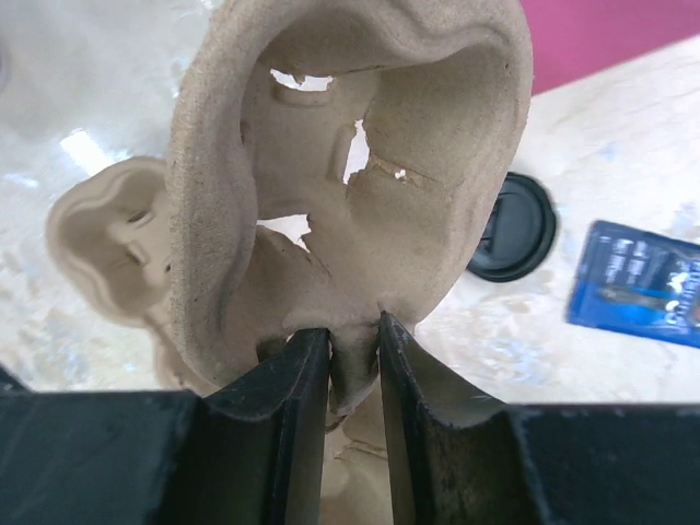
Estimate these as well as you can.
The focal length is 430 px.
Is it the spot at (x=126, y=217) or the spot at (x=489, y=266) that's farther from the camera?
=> spot at (x=489, y=266)
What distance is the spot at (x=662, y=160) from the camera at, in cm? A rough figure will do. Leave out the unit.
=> 41
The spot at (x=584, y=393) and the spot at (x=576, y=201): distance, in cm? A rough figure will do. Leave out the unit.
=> 20
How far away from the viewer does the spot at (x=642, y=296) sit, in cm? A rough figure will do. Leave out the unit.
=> 42
